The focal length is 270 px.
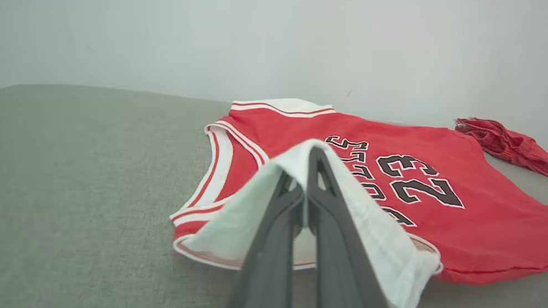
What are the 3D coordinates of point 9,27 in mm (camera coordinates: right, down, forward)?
(-489, -233, 492)

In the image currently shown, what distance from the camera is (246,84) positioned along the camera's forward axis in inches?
23.30

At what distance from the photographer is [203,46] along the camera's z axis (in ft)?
1.780

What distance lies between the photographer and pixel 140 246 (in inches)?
7.99

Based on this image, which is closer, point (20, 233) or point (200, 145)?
point (20, 233)

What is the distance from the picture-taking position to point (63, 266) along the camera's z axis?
18.5 centimetres

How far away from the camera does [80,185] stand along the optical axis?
23.9cm

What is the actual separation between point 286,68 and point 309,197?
540 millimetres

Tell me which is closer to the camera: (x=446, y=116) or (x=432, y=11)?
(x=432, y=11)

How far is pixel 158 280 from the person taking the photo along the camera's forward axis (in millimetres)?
187

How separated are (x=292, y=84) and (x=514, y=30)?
581 millimetres

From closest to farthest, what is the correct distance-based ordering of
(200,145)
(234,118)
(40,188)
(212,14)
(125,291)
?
1. (125,291)
2. (40,188)
3. (200,145)
4. (234,118)
5. (212,14)

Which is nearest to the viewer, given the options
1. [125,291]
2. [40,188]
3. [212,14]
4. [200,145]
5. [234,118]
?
[125,291]

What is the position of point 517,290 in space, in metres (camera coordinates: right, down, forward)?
(0.214, 0.122, 0.220)

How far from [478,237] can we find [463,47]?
55.9 cm

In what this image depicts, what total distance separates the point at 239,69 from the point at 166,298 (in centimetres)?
48.0

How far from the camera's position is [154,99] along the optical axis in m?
0.395

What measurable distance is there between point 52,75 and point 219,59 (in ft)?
1.069

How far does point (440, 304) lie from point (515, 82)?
2.530 ft

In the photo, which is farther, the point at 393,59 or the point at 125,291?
the point at 393,59

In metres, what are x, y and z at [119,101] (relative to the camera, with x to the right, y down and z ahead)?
(-0.209, -0.071, 0.374)

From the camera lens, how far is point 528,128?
740mm

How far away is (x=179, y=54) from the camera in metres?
0.547
